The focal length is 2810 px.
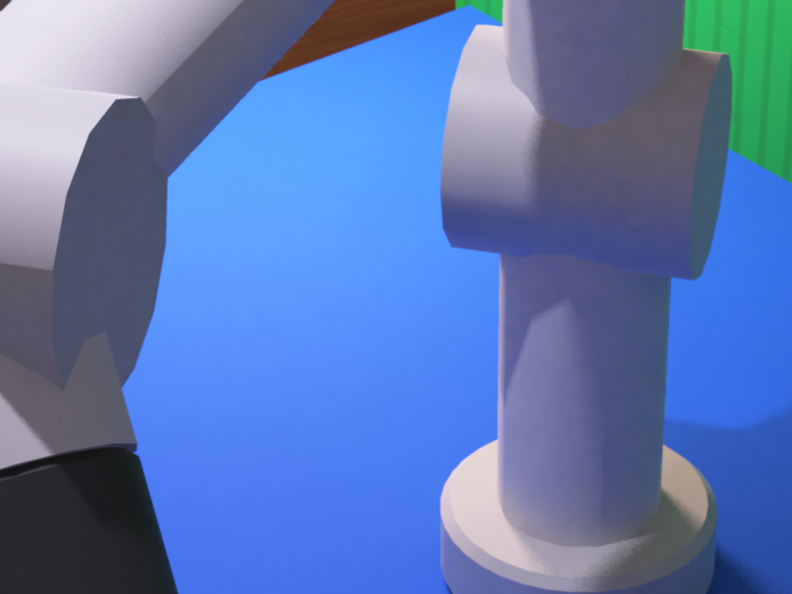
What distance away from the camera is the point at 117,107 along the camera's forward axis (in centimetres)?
73.6

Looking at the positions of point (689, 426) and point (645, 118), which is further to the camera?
point (689, 426)

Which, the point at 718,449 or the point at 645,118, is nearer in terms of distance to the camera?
the point at 645,118

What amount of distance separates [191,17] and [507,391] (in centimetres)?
36.0

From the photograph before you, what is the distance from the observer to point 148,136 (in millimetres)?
763

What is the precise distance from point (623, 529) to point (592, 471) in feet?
0.114

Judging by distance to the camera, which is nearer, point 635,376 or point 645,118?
point 645,118

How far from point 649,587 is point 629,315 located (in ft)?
0.383

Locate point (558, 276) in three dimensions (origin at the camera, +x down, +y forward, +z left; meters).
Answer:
(-0.008, 1.055, -0.061)

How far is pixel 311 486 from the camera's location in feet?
3.987

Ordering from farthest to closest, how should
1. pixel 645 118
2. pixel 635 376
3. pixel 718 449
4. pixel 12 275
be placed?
pixel 718 449 → pixel 635 376 → pixel 645 118 → pixel 12 275

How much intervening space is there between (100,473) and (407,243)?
2.191 ft

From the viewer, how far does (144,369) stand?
129.3 cm

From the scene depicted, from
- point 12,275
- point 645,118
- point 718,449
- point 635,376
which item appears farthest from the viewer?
point 718,449

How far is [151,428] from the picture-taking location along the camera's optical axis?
1.253 metres

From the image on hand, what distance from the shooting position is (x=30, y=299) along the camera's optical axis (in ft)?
2.331

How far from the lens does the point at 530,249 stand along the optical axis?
3.448 feet

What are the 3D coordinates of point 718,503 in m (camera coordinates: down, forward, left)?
(0.088, 1.202, -0.138)

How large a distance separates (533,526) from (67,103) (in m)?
0.439

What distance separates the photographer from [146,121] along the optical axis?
2.491 ft

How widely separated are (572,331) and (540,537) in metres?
0.102

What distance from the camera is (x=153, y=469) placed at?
1.227 m

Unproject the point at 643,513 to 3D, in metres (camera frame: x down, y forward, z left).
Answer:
(0.087, 1.125, -0.099)
